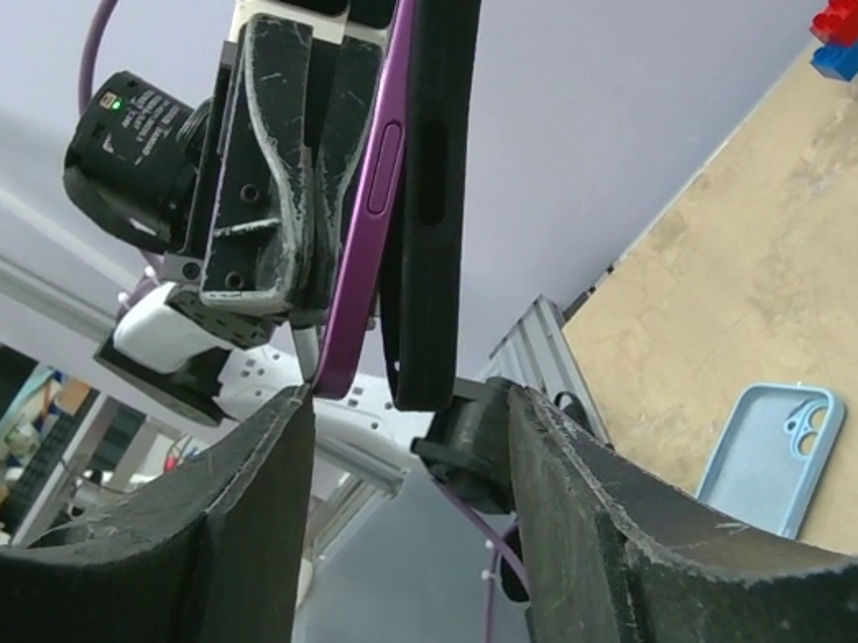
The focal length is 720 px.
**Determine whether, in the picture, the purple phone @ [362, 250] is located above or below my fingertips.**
Above.

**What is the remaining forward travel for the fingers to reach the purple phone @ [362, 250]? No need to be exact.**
Approximately 2 cm.

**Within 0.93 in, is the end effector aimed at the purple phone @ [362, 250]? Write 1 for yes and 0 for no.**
0

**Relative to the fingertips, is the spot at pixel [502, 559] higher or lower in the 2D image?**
Lower.

